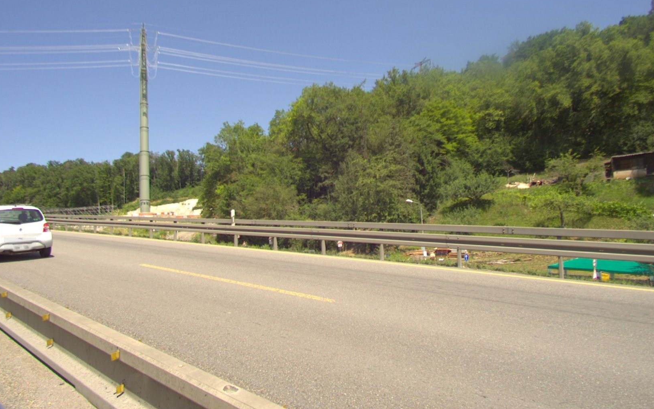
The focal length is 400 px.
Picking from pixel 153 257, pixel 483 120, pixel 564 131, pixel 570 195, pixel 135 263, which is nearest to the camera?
pixel 135 263

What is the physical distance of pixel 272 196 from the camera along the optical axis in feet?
183

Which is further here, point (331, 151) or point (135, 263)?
point (331, 151)

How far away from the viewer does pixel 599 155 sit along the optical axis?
1873 inches

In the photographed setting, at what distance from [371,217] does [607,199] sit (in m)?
25.2

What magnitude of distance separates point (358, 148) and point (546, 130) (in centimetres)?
2856

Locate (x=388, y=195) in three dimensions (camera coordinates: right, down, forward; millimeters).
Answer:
(8443, -1177, 56564)

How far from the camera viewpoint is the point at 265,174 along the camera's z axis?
6116cm

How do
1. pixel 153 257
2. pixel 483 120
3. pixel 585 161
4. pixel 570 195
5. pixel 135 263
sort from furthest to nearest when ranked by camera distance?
pixel 483 120 → pixel 585 161 → pixel 570 195 → pixel 153 257 → pixel 135 263

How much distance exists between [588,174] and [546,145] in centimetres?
1235

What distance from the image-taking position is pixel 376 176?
4866 cm

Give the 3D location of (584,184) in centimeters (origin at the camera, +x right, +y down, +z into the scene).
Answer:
(3054, -235, 5004)

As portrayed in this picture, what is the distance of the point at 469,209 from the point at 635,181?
16.9m

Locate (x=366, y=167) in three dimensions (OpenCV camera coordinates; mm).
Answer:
(4731, -4308, 48759)

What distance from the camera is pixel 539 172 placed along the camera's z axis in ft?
197

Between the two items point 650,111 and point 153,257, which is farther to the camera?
point 650,111

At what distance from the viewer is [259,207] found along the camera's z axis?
5442cm

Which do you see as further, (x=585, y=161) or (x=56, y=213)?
(x=585, y=161)

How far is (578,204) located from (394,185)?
18630mm

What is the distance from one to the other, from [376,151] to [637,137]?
1309 inches

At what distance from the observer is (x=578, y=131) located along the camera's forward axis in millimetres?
57471

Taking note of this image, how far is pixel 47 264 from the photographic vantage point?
9.74m

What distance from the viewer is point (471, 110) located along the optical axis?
6928cm
